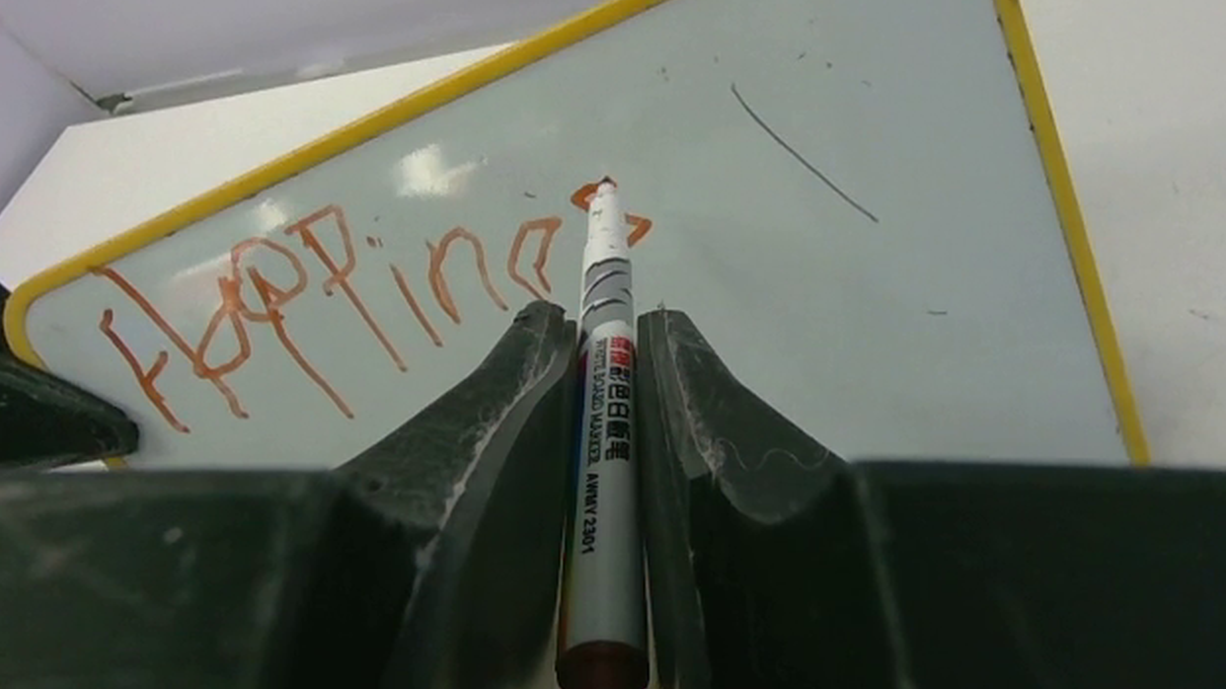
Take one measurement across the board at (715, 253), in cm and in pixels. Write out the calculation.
Actual size ≈ 28.2 cm
Endpoints: (138, 421), (1061, 153)
Size in pixels = √((1061 - 138)² + (421 - 153)²) = 961 px
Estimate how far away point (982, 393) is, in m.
0.253
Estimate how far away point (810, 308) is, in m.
0.246
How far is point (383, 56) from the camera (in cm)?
72.6
